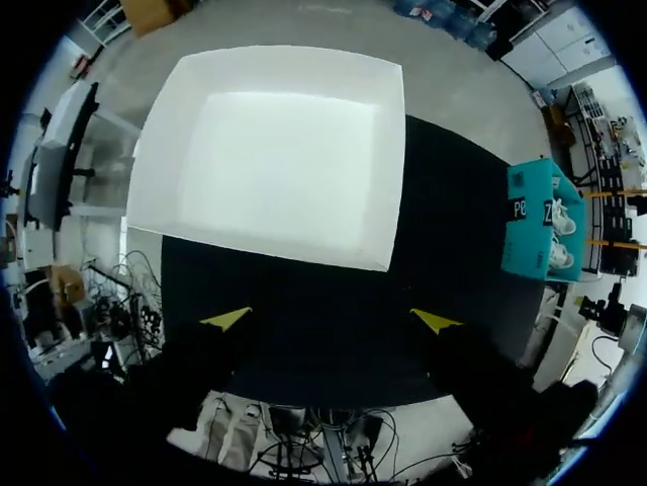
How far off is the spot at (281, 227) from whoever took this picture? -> 14.4 inches
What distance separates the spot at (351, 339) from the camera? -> 15.5 inches
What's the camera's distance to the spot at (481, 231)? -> 16.3 inches
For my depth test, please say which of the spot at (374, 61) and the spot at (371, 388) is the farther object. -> the spot at (371, 388)
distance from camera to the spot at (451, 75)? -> 46.3 inches
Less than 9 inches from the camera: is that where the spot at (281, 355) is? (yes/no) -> no
